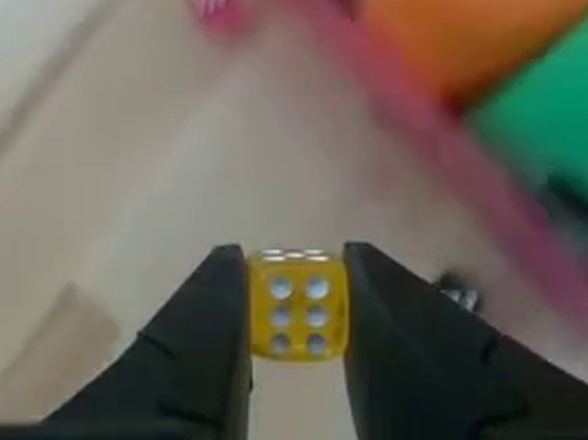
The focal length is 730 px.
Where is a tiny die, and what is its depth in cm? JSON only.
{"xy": [296, 304], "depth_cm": 9.8}
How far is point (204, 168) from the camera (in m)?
0.227
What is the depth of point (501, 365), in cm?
6.8
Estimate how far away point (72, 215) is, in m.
0.229
